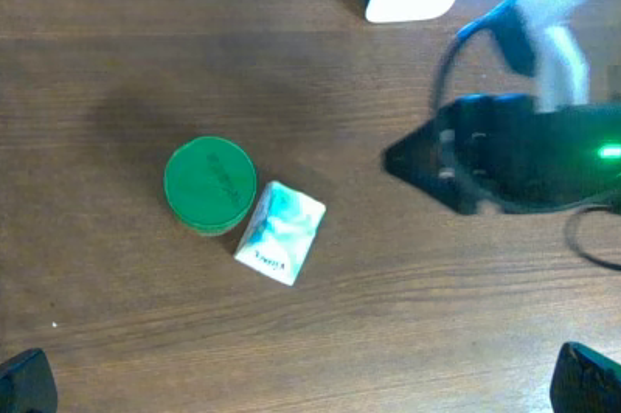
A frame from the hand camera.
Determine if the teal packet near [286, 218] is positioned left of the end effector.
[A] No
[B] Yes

[B]

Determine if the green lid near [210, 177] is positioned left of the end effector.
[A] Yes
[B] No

[A]

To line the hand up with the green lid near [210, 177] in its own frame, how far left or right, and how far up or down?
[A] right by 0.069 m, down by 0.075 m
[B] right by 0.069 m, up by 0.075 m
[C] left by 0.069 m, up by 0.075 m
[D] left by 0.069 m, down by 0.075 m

[D]

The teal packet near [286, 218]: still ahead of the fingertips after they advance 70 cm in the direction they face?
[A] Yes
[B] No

[B]

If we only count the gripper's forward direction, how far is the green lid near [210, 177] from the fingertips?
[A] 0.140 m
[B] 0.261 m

[B]

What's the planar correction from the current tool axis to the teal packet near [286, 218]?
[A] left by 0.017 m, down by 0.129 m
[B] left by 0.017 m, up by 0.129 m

[A]

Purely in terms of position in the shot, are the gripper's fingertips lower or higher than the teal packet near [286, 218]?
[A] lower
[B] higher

[A]

